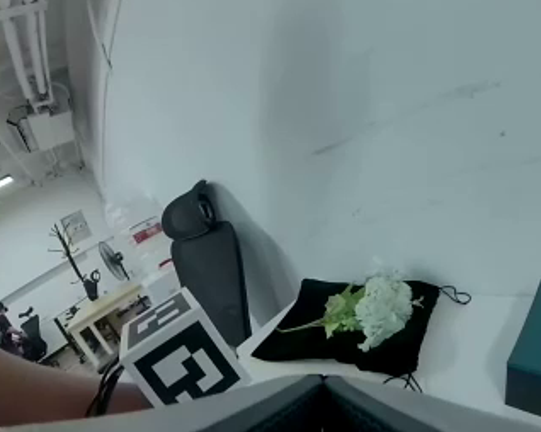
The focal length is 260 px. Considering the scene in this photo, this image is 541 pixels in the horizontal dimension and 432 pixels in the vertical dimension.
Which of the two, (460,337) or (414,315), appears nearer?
(460,337)

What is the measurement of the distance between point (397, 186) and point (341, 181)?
0.11m

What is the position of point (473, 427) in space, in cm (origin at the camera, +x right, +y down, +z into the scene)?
(5.5, 5.9, 4.3)

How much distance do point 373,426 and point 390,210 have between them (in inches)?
15.85

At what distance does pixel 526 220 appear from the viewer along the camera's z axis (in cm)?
24.2

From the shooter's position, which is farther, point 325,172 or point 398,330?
point 325,172

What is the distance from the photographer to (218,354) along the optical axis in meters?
0.17

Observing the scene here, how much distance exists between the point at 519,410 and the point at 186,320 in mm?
325

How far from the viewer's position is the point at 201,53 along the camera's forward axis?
0.67 metres

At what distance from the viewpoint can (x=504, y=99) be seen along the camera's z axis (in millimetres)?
226

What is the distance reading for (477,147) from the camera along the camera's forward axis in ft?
0.89

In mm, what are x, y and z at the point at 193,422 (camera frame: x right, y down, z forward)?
(-26, 60, 63)

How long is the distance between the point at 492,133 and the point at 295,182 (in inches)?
15.58

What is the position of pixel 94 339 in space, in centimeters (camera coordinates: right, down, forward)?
(-242.1, 153.4, 299.7)

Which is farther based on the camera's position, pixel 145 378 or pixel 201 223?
pixel 201 223

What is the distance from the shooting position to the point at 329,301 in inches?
16.63

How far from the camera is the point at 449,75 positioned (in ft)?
0.89

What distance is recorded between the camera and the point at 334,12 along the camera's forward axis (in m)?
0.36

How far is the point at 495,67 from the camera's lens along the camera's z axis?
0.22m

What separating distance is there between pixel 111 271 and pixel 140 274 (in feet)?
10.31

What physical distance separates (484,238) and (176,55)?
0.96 m

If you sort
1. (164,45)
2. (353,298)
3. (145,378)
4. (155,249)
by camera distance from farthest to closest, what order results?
(155,249) → (164,45) → (353,298) → (145,378)

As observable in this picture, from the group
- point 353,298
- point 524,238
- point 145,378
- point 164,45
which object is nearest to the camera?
point 145,378
